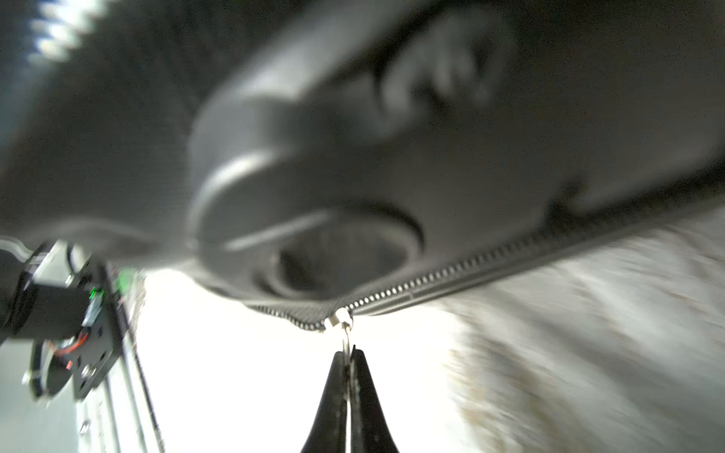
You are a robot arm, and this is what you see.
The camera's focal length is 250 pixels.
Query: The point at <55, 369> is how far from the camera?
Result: 30.3 centimetres
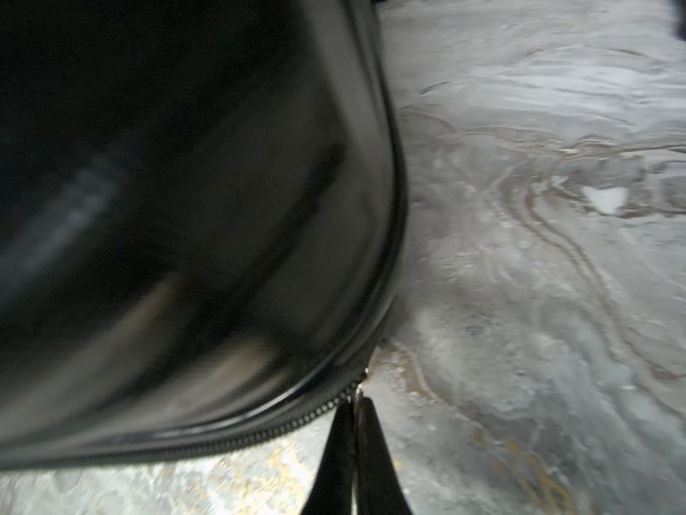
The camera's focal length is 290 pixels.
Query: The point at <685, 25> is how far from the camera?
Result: 18.4 centimetres
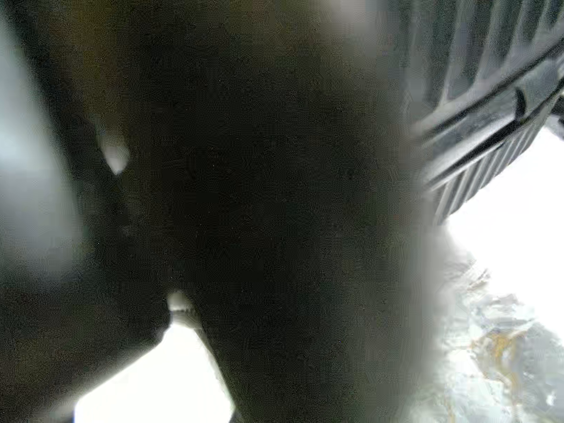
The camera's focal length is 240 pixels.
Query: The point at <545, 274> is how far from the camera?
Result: 17.0 centimetres
